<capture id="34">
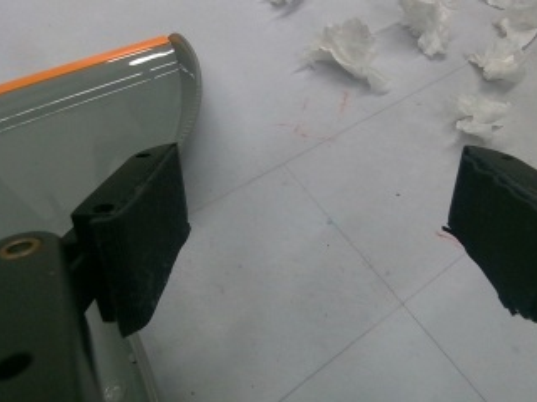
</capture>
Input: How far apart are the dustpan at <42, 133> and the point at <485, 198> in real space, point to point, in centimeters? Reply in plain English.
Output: A string stretched from the dustpan at <42, 133> to the point at <485, 198> would measure 22.5 centimetres.
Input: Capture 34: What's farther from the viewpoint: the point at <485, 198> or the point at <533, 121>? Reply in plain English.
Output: From the camera's viewpoint, the farther of the point at <485, 198> and the point at <533, 121> is the point at <533, 121>.
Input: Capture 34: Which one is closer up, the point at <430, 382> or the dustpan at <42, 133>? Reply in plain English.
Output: Between the point at <430, 382> and the dustpan at <42, 133>, the one that comes first in depth is the point at <430, 382>.
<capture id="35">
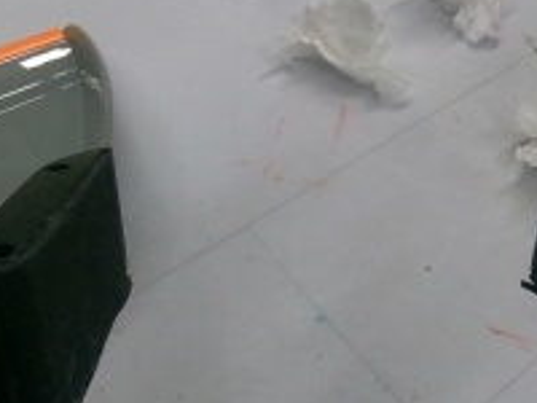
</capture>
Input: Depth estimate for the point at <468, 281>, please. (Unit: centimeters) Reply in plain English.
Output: The point at <468, 281> sits 18.5 centimetres from the camera.
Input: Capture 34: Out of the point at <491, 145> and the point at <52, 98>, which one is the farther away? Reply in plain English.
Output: Comparing the point at <52, 98> and the point at <491, 145>, the more distant object is the point at <52, 98>.
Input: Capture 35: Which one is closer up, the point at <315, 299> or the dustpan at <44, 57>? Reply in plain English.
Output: Of the point at <315, 299> and the dustpan at <44, 57>, the lower depth value goes to the point at <315, 299>.
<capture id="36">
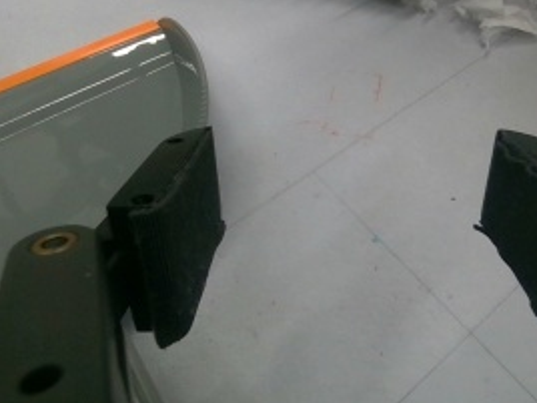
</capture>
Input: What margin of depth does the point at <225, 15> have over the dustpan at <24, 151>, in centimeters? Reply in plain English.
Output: Behind the dustpan at <24, 151>, at a greater camera distance, sits the point at <225, 15>, by 4.0 centimetres.
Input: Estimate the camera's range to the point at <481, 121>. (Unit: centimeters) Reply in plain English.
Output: Looking through the camera, the point at <481, 121> is about 19.9 centimetres away.
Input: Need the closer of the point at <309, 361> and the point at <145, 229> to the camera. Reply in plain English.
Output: Of the point at <309, 361> and the point at <145, 229>, the lower depth value goes to the point at <145, 229>.
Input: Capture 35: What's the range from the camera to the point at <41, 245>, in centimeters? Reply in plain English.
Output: The z-distance from the camera to the point at <41, 245> is 7.8 centimetres.
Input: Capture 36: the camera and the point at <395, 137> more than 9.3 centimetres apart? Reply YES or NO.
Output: YES.
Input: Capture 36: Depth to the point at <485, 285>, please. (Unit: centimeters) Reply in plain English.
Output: Relative to the camera, the point at <485, 285> sits at a depth of 15.9 centimetres.
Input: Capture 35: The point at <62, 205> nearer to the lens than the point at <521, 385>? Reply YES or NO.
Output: YES.
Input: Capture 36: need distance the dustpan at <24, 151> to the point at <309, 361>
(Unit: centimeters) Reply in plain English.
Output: The real-world distance between the dustpan at <24, 151> and the point at <309, 361> is approximately 16.3 centimetres.
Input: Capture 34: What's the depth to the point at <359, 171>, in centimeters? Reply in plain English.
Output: The point at <359, 171> has a depth from the camera of 19.3 centimetres.
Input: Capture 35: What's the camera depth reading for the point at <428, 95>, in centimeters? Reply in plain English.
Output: The camera sees the point at <428, 95> at a depth of 23.7 centimetres.
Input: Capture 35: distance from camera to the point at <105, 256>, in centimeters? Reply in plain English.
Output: The distance between the lens and the point at <105, 256> is 10.2 centimetres.
